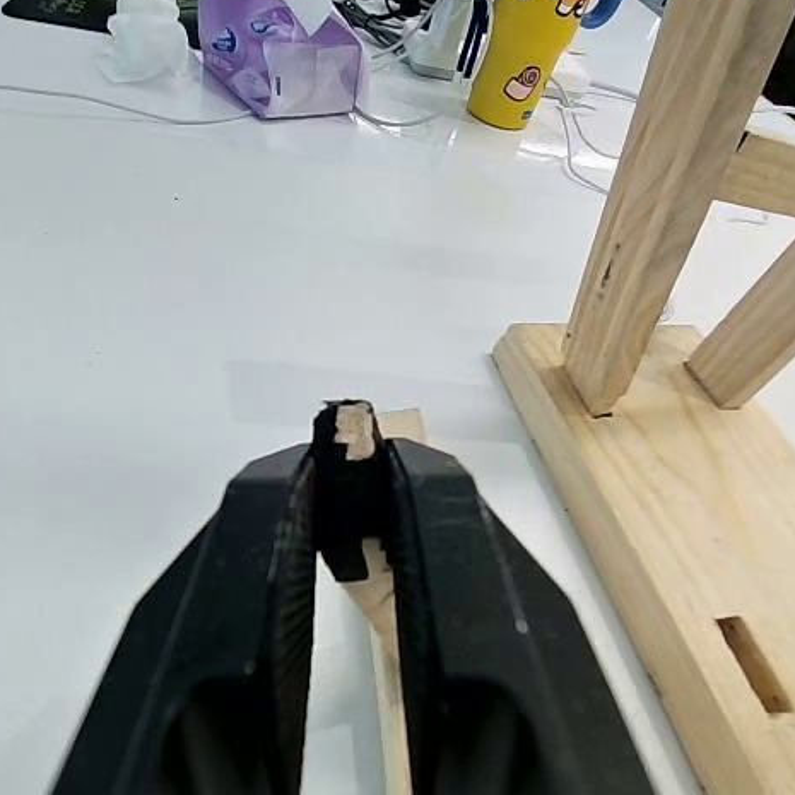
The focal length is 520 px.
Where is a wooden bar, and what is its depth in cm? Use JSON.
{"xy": [724, 26], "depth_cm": 15.3}
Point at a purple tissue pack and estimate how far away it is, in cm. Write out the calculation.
Position in the image: (288, 72)
Edges: (202, 48), (361, 48)
Size in the image = 361 - 202 = 159 px
True size ~ 14.0 cm
Depth = focal length * true size / size in the image = 520 * 14.0 / 159 = 45.8 cm
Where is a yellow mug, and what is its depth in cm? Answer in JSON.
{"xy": [537, 7], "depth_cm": 46.2}
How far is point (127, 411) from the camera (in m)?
0.232
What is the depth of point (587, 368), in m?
0.253
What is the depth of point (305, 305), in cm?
30.1
